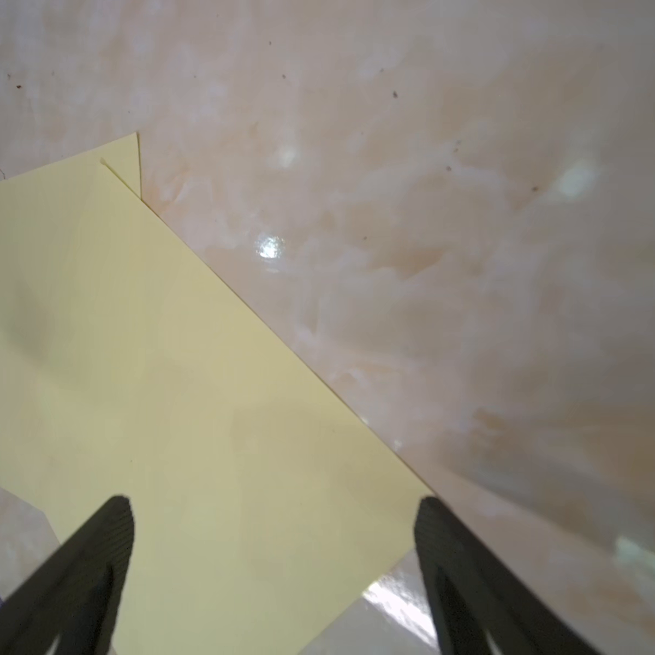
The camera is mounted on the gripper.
[INFO] lens-to-yellow papers at pixel column 158, row 368 distance: 16.7 centimeters.
[INFO] left or right from the jaws to the yellow papers at pixel column 158, row 368: Left.
